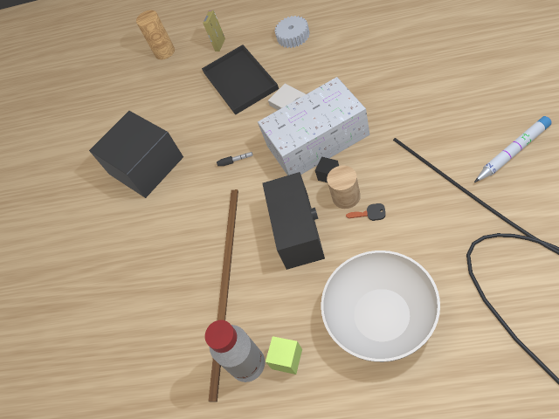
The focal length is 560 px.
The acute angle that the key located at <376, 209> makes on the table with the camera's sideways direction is 1 deg.
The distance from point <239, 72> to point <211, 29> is 8.3 cm.
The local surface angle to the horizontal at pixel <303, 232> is 0 deg.
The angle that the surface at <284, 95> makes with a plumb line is 90 deg.
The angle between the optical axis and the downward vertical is 34 deg.
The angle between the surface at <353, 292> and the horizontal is 38 deg.
